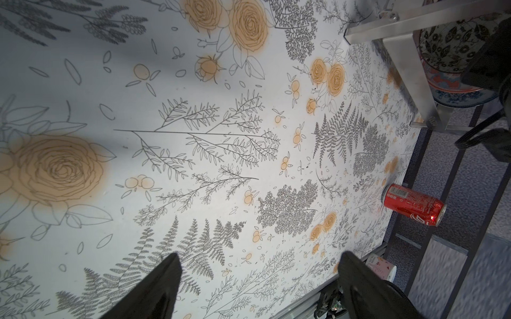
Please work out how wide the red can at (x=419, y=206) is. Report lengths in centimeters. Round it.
Approximately 6 cm.
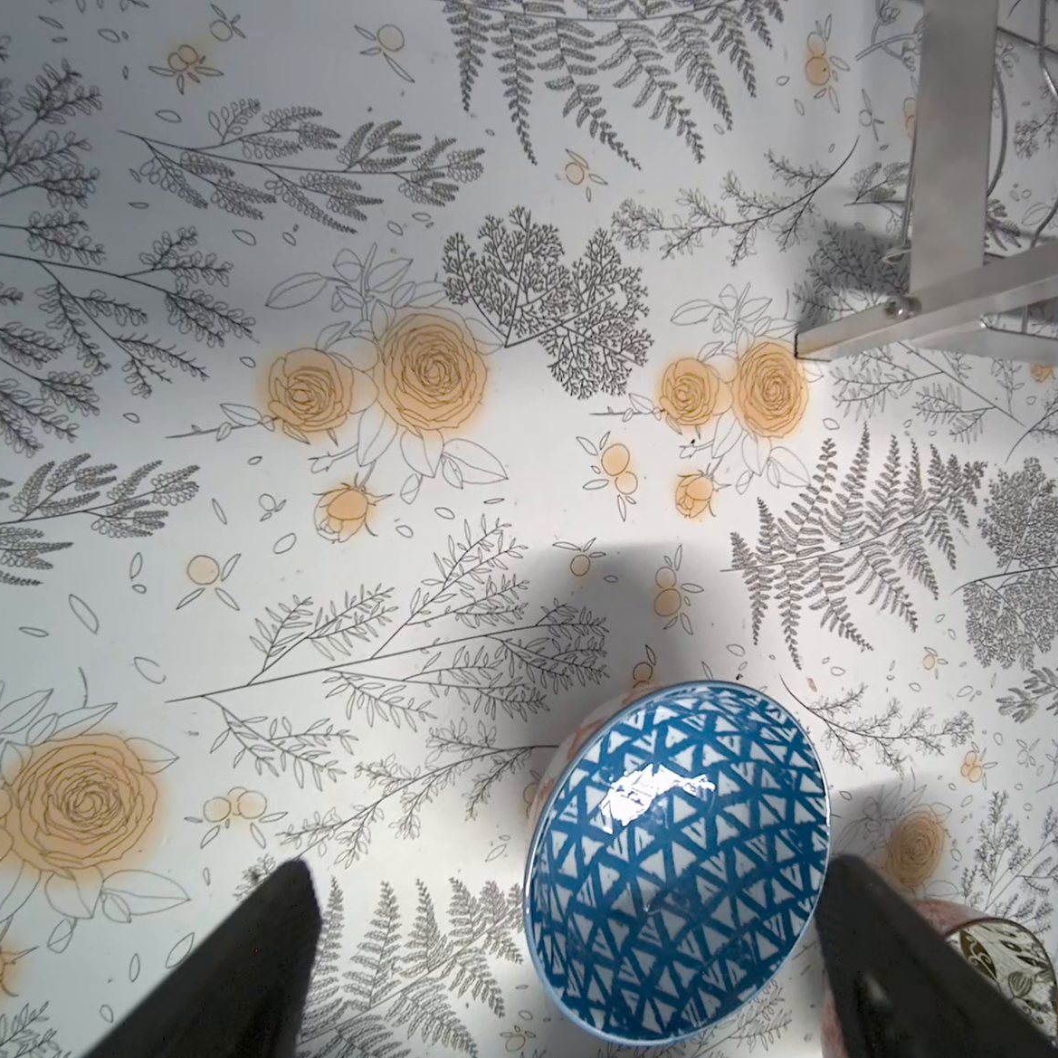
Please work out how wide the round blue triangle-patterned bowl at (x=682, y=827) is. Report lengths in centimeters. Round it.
Approximately 10 cm.
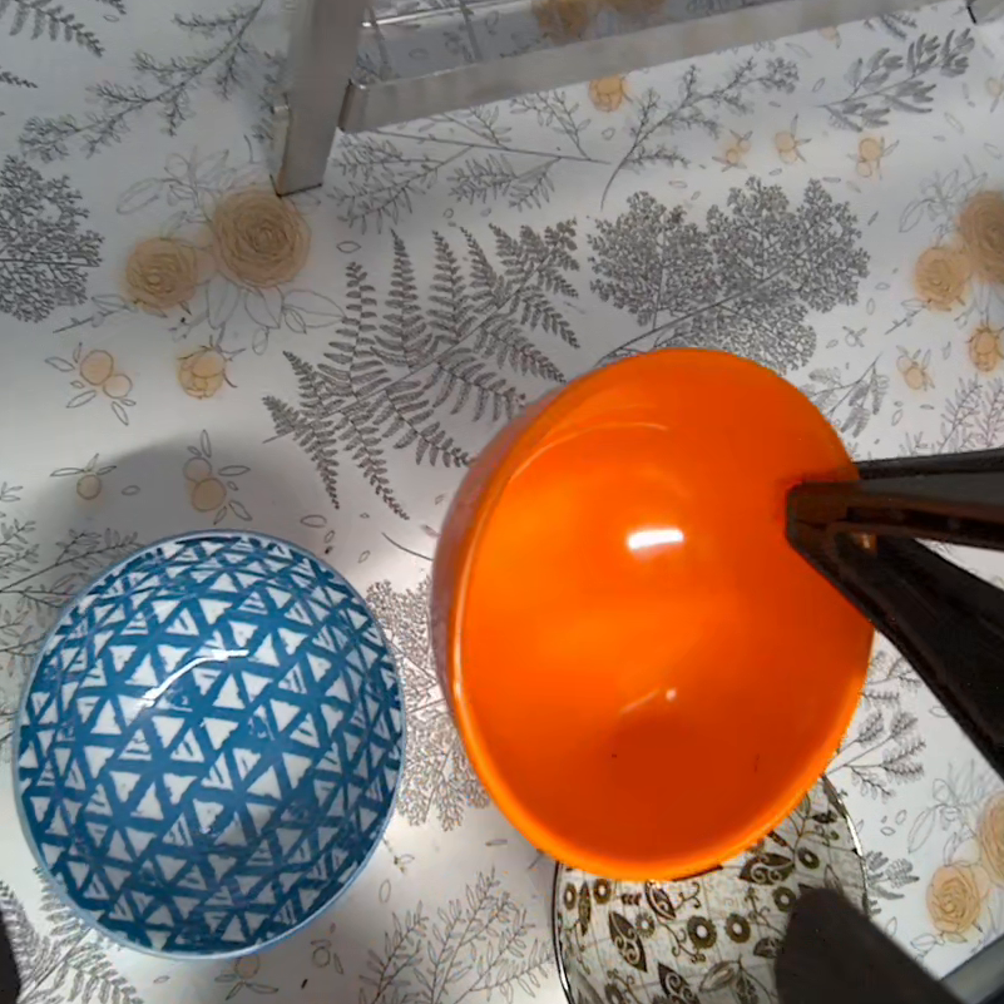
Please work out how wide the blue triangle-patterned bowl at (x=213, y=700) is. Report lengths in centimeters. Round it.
Approximately 12 cm.
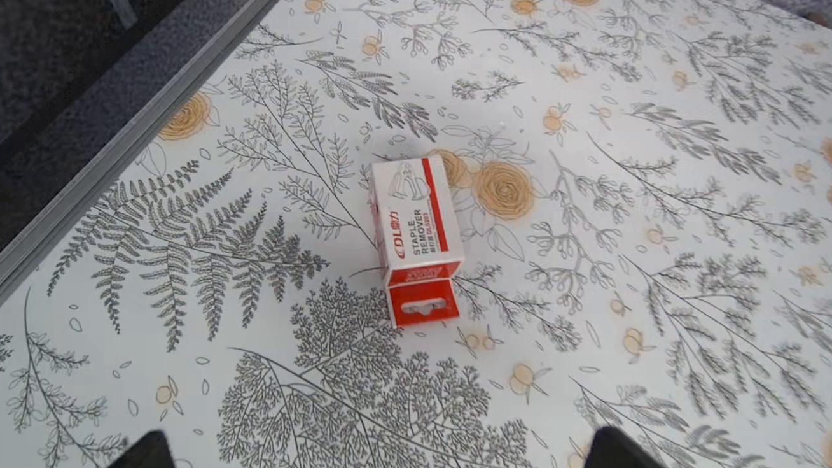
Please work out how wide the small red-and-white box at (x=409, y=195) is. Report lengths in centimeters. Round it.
Approximately 4 cm.
